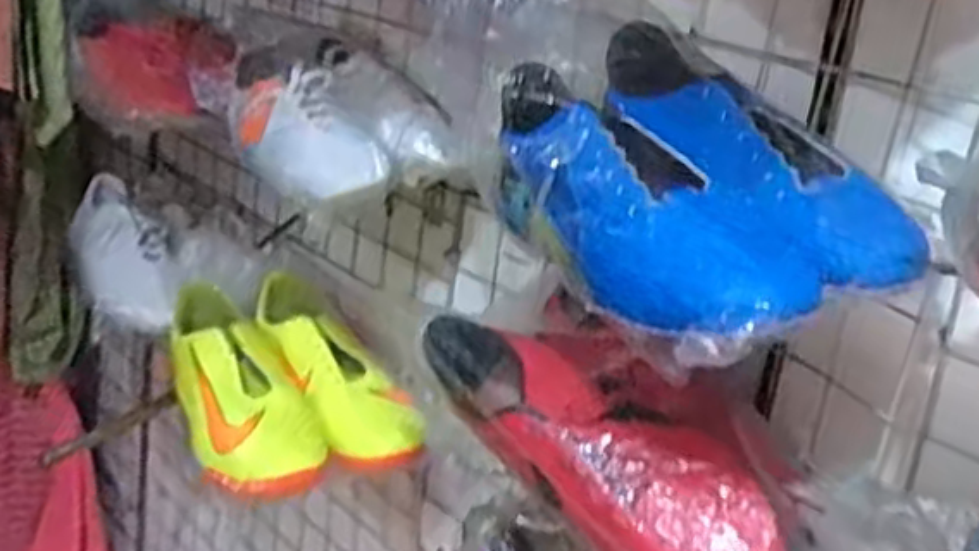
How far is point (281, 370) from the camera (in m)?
0.87
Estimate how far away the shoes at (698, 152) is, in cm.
55.6
